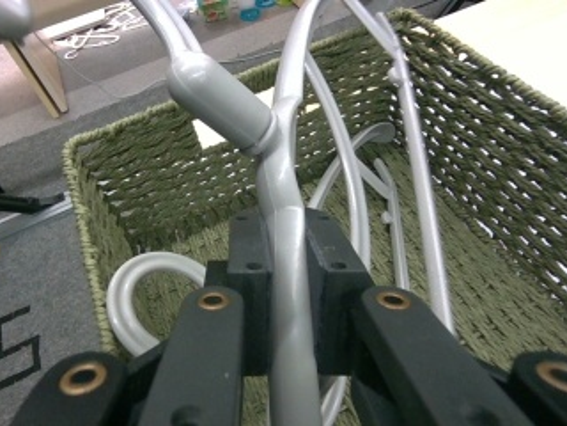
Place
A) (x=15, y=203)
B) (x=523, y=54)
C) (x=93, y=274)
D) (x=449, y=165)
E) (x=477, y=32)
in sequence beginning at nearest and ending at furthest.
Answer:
1. (x=93, y=274)
2. (x=449, y=165)
3. (x=523, y=54)
4. (x=477, y=32)
5. (x=15, y=203)

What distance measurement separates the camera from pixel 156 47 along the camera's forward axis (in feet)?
5.516

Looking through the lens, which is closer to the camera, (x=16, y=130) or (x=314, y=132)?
(x=314, y=132)

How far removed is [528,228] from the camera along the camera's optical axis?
260 mm

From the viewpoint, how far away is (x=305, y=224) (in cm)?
9.9

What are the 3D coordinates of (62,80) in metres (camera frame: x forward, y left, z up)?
(1.583, 0.967, 0.580)

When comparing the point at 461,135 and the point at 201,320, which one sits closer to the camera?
the point at 201,320

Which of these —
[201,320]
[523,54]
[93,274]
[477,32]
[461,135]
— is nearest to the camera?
[201,320]

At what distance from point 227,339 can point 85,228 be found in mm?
156

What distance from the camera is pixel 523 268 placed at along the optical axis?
0.911 feet

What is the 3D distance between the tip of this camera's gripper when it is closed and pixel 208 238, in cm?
20.6

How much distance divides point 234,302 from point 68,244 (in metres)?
1.205

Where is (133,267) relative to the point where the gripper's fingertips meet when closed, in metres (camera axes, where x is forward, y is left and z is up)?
(0.066, 0.072, -0.020)

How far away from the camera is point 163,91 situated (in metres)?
1.489

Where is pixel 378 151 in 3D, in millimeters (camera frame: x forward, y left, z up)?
(349, -83, 54)

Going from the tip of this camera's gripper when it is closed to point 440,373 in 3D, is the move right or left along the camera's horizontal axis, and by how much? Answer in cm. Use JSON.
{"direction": "right", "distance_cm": 2.2}

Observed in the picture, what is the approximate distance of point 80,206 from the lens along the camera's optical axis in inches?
7.63

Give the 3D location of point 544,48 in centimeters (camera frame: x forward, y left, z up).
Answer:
(42.9, -27.3, 17.3)

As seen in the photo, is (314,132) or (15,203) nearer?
(314,132)

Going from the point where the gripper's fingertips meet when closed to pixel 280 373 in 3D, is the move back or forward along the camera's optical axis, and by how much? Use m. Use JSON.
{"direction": "back", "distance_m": 0.036}

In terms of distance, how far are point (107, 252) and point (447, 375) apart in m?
0.194

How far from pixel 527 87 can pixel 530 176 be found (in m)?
0.053

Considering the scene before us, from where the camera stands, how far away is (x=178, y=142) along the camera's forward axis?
0.856 ft

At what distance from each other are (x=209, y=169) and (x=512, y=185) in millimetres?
206

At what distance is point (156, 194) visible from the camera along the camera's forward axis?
28.3 cm

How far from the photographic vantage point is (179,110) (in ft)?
0.806

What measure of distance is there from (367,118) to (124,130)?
19.9 centimetres
